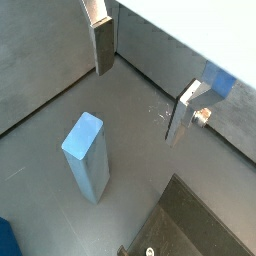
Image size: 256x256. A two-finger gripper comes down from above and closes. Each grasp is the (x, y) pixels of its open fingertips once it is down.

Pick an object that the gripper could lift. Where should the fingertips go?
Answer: [[68, 196], [104, 121]]

